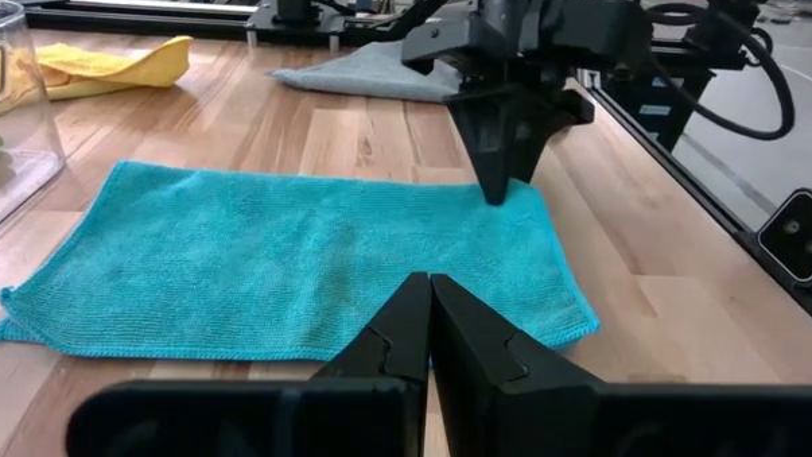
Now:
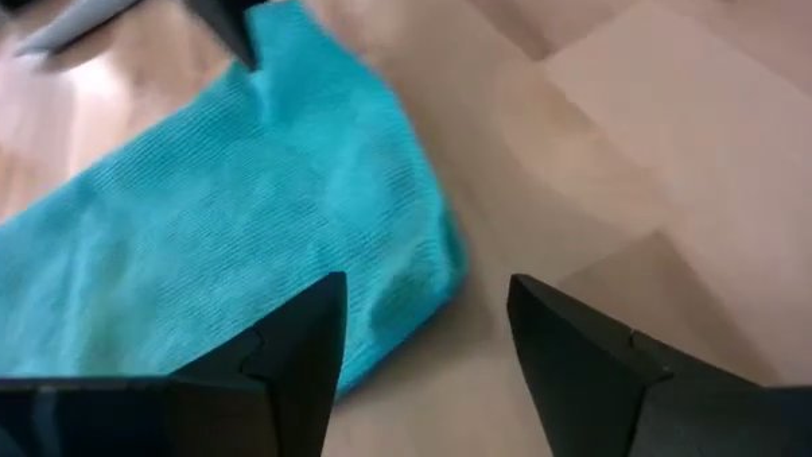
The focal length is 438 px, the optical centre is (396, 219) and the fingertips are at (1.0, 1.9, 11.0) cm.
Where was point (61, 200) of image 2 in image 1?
[311, 184]
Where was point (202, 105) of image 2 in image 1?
[440, 188]
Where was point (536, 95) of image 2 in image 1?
[630, 289]
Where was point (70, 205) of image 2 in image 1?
[318, 189]
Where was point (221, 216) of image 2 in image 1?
[428, 248]
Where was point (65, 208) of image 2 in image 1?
[312, 189]
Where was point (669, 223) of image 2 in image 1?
[687, 374]
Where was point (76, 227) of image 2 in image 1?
[316, 202]
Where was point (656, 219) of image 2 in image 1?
[681, 369]
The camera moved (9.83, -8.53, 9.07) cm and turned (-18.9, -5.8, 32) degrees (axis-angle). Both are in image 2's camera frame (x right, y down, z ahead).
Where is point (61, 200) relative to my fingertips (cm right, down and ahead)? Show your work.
Same point in image 1: (311, 184)
Lens distortion: small
Without the rotation = (311, 184) rotated by (18.9, 5.8, -32) degrees = (304, 82)
Parallax in x = 304 − 61 = 243 px
Pixels from centre = 304 − 396 = -92 px
Depth = (focal length × move right − pixels from centre × move ahead) ÷ parallax = (438 × 9.83 − (-92) × 9.07) ÷ 243 = (4305.54 − (-834.44)) ÷ 243 = 5139.98 ÷ 243 = 21.2 cm
Right of the camera ≈ -16.5 cm
Down from the camera ≈ -0.9 cm
Offset = (right, down, depth) − fingertips = (-16.5, -0.9, 21.2) − (1.0, 1.9, 11.0) = (-17.5, -2.8, 10.2) cm
Between the fingers? no
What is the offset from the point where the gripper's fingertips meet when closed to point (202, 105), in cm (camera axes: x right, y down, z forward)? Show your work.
Same point in image 1: (440, 188)
Lens distortion: small
Without the rotation = (440, 188) rotated by (18.9, 5.8, -32) degrees = (421, 5)
Parallax in x = 421 − 202 = 219 px
Pixels from centre = 421 − 396 = 25 px
Depth = (focal length × move right − pixels from centre × move ahead) ÷ parallax = (438 × 9.83 − 25 × 9.07) ÷ 219 = (4305.54 − 226.75) ÷ 219 = 4078.79 ÷ 219 = 18.6 cm
Right of the camera = (x − centre x) × depth ÷ focal length = (202 − 396) × 18.6 ÷ 438 = -8.2 cm
Down from the camera = (y − centre y) × depth ÷ focal length = (105 − 219) × 18.6 ÷ 438 = -4.8 cm
Offset = (right, down, depth) − fingertips = (-8.2, -4.8, 18.6) − (1.0, 1.9, 11.0) = (-9.2, -6.7, 7.6) cm
Between the fingers? no
